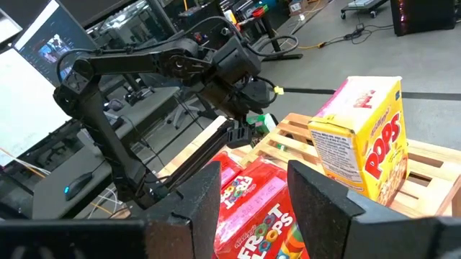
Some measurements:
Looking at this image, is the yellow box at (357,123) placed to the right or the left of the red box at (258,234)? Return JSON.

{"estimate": "right"}

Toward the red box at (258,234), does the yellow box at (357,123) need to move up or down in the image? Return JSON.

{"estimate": "down"}

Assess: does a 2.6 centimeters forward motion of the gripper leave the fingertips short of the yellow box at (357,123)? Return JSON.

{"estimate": true}

